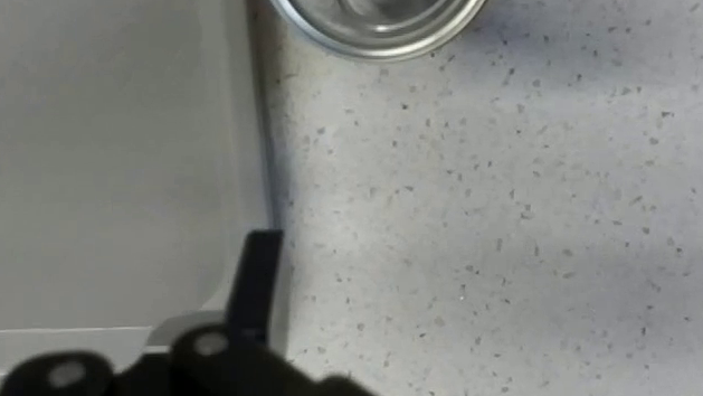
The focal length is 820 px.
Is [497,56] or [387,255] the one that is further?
[387,255]

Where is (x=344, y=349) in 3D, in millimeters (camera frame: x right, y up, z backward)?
(-3, -61, -330)

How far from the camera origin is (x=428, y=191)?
303 mm

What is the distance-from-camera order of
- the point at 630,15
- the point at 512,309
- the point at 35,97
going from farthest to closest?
the point at 512,309 → the point at 35,97 → the point at 630,15

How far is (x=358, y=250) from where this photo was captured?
1.028 feet

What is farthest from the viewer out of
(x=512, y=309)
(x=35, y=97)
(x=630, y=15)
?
(x=512, y=309)

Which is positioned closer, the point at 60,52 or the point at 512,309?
the point at 60,52

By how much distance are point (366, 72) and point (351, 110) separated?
15 mm

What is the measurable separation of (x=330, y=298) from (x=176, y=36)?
11.6 cm

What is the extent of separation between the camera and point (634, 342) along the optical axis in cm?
32.1

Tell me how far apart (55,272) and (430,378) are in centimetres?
15.5

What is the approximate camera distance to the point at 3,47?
290mm

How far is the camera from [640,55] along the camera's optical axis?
0.918 ft

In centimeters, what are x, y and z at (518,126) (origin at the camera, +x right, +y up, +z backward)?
(6.0, 2.6, -29.2)

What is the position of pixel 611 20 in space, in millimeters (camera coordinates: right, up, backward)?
(89, 61, -276)

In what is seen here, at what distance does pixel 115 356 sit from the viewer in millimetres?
324

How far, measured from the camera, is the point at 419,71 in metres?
0.29

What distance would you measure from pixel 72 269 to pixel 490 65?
0.585 feet

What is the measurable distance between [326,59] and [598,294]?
0.14m

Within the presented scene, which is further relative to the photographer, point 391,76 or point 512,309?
point 512,309

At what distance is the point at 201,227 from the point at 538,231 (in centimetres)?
12.7

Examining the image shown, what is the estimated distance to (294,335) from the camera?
0.33 metres

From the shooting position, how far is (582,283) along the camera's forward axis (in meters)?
0.31
